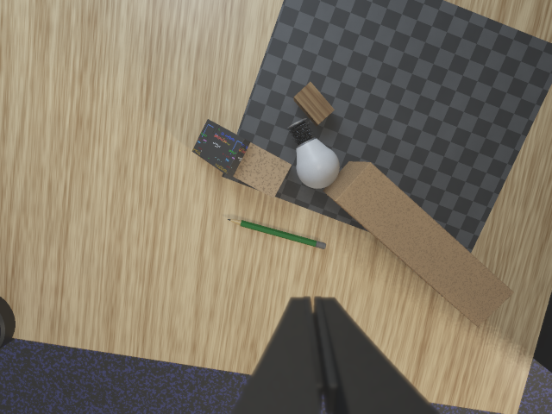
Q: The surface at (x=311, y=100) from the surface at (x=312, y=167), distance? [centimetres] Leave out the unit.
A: 8.1
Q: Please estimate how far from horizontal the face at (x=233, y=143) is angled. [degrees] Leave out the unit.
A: 40
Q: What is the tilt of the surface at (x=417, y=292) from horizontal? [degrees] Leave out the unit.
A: 0
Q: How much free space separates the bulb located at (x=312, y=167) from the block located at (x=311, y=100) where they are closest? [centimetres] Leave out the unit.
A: 0.6
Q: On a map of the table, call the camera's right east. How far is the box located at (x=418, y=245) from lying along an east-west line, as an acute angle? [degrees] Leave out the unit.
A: 41
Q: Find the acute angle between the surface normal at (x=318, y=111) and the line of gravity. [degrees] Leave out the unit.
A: 0
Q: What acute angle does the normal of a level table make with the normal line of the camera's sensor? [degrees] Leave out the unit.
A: 8
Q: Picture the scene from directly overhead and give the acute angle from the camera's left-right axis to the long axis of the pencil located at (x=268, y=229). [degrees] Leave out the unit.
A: 16
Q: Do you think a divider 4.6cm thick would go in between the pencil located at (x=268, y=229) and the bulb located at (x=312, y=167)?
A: yes
